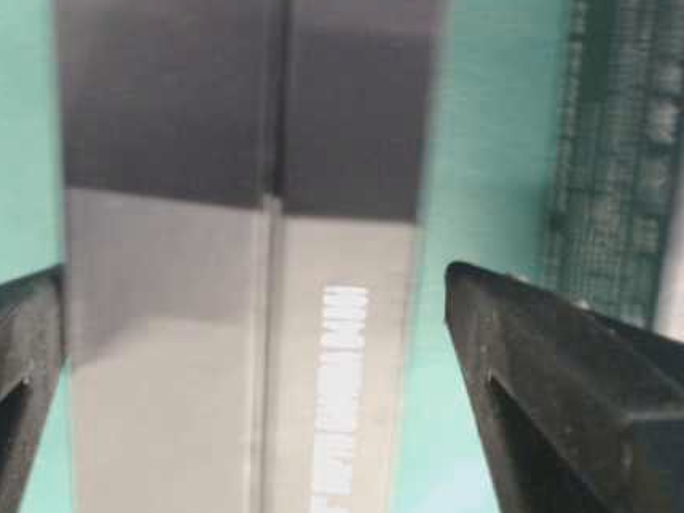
Which object has the greater depth, point x=21, y=18 or point x=573, y=314?
point x=21, y=18

Which object has the greater depth, point x=547, y=201 or point x=353, y=102?
point x=547, y=201

Quick one: depth of point x=94, y=458 (cm)? Roughly is fine. Number only.
15

Work out how far point x=652, y=247 is from the camera's viewpoint. Answer in cm. Roughly is fine. Number only.
16

